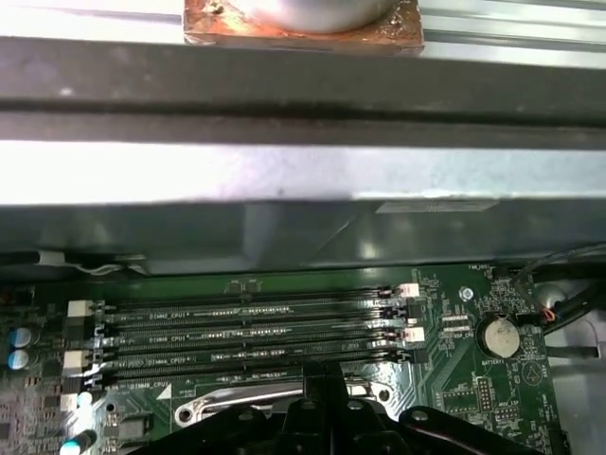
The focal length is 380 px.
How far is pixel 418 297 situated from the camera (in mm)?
198

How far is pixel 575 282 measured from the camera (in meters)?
0.231

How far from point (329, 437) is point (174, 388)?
9.7 cm

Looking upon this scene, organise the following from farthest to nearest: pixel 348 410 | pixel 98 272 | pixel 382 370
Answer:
pixel 382 370 > pixel 98 272 > pixel 348 410

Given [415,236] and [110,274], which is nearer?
[415,236]

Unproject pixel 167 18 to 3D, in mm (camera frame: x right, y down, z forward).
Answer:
(-84, -134, 234)

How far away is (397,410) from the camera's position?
183mm

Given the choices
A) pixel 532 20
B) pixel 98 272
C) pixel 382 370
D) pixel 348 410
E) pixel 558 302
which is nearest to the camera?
pixel 348 410

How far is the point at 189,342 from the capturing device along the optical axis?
0.570 feet

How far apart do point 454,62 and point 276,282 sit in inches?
5.92

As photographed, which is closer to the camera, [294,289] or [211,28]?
[294,289]

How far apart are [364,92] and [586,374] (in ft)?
0.847

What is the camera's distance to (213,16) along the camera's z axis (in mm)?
228

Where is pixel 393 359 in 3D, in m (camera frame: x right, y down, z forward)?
(0.046, 0.064, 0.187)

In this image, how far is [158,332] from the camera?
17.3cm

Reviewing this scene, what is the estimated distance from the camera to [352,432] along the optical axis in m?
0.095

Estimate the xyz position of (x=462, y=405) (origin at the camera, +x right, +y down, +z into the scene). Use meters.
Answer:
(0.082, 0.088, 0.189)

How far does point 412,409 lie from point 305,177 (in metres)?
0.094

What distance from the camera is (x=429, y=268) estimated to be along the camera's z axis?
0.661ft

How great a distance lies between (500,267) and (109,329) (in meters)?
0.203

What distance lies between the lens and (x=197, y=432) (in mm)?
95

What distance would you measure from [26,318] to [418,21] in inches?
11.18

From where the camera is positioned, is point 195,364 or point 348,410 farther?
point 195,364
